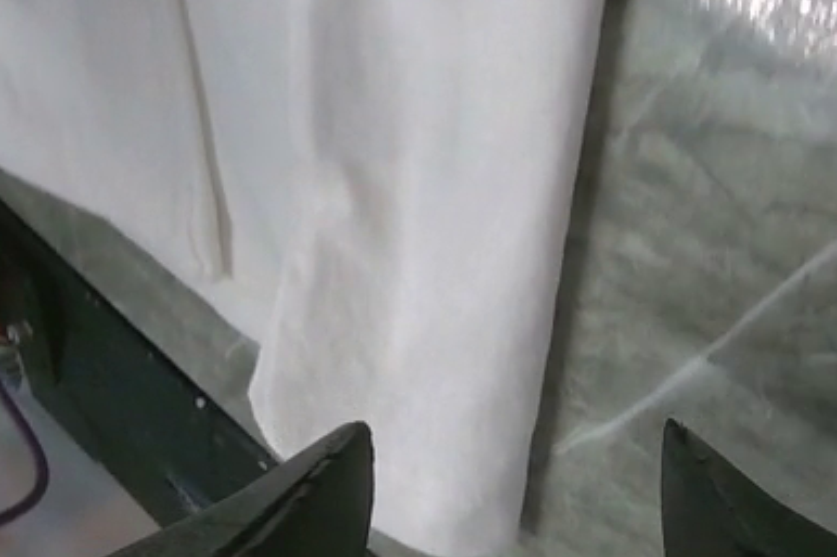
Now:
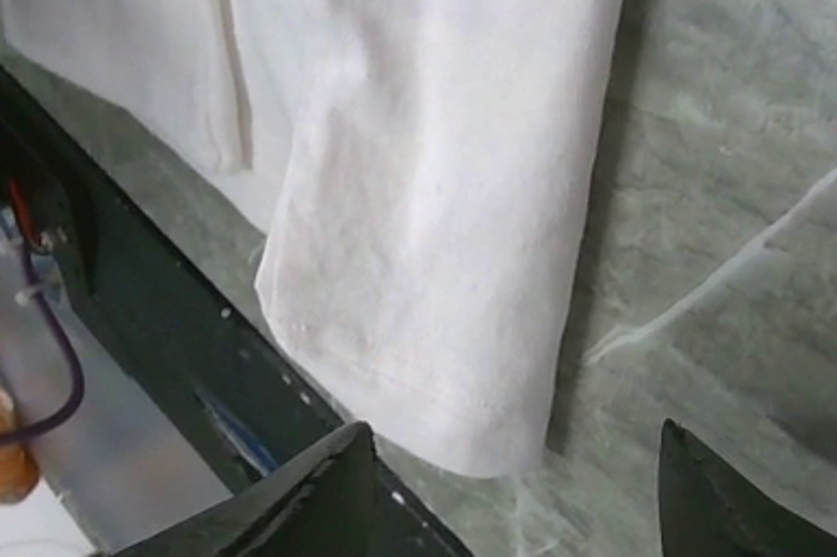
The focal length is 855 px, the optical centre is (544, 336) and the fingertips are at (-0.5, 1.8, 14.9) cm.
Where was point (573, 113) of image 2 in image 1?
[539, 252]
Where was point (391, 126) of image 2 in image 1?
[374, 256]
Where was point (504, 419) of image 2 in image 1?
[482, 508]
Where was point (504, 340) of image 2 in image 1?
[482, 440]
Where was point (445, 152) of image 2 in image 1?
[425, 280]
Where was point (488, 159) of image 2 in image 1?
[465, 287]
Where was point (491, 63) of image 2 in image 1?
[465, 208]
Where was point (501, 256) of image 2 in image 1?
[478, 368]
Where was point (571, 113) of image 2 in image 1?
[537, 252]
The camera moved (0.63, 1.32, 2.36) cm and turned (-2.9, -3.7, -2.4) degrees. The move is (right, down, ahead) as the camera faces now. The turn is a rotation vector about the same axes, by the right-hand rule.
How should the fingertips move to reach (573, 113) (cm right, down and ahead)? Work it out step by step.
In image 1: (539, 252)
Lens distortion: small
Without the rotation = (539, 252) rotated by (2.9, 3.7, 2.4) degrees = (599, 209)
Disparity in y = 209 − 113 = 96 px
Pixels from centre = 209 − 336 = -127 px
Depth = (focal length × move down − pixels from centre × move ahead) / disparity = (855 × 1.32 − (-127) × 2.36) / 96 = (1128.6 − (-299.72)) / 96 = 1428.32 / 96 = 14.9 cm
Right of the camera = (x − centre x) × depth / focal length = (573 − 544) × 14.9 / 855 = 0.5 cm
Down from the camera = (y − centre y) × depth / focal length = (113 − 336) × 14.9 / 855 = -3.9 cm
From the fingertips = (right, down, depth) − fingertips = (0.5, -3.9, 14.9) − (-0.5, 1.8, 14.9) = (1.0, -5.7, 0.0) cm
If I closed now, would that point be between the fingertips? no
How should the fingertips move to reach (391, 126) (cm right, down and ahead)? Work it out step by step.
In image 1: (374, 256)
Lens distortion: small
Without the rotation = (374, 256) rotated by (2.9, 3.7, 2.4) degrees = (434, 207)
Disparity in y = 207 − 126 = 81 px
Pixels from centre = 207 − 336 = -129 px
Depth = (focal length × move down − pixels from centre × move ahead) / disparity = (855 × 1.32 − (-129) × 2.36) / 81 = (1128.6 − (-304.44)) / 81 = 1433.04 / 81 = 17.7 cm
Right of the camera = (x − centre x) × depth / focal length = (391 − 544) × 17.7 / 855 = -3.2 cm
Down from the camera = (y − centre y) × depth / focal length = (126 − 336) × 17.7 / 855 = -4.3 cm
From the fingertips = (right, down, depth) − fingertips = (-3.2, -4.3, 17.7) − (-0.5, 1.8, 14.9) = (-2.7, -6.1, 2.8) cm
If I closed now, would that point be between the fingertips? no
